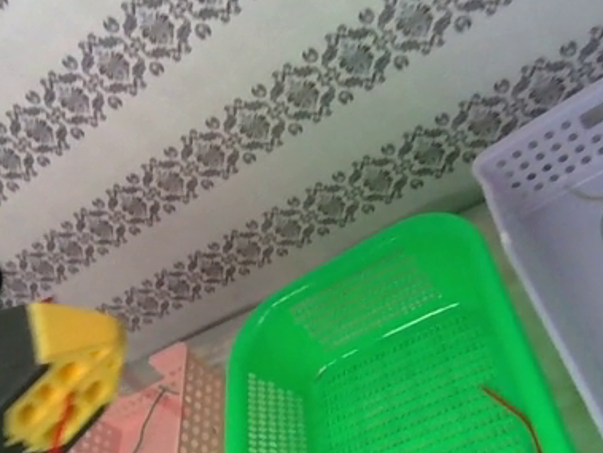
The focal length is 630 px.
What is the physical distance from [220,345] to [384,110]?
36.4cm

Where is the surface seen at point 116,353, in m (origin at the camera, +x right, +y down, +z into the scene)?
(-0.081, 0.056, 0.267)

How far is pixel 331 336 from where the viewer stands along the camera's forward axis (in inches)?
24.92

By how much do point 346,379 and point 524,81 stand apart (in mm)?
324

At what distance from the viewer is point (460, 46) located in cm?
57.0

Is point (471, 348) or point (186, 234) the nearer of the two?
point (471, 348)

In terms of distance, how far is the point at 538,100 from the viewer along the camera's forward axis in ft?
2.002

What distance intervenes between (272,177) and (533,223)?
10.20 inches

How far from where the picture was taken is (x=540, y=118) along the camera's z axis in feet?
1.850

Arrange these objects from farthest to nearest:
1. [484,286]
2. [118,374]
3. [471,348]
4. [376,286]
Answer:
1. [376,286]
2. [471,348]
3. [484,286]
4. [118,374]

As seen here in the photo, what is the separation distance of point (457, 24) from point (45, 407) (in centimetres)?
46.0

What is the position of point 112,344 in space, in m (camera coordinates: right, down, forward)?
(-0.082, 0.051, 0.262)

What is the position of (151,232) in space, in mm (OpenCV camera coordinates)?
(-179, 8, 734)

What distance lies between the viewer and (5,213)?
0.713 metres

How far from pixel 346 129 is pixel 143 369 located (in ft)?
1.197

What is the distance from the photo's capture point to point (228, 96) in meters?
0.604

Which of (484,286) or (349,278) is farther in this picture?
(349,278)

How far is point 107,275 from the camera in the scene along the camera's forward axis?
0.788 m

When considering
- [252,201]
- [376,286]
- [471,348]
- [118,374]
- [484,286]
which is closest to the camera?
[118,374]

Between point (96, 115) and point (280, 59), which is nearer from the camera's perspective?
point (280, 59)

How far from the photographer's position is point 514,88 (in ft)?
1.970

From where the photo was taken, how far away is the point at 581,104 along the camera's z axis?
0.551 meters

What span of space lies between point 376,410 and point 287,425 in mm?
85
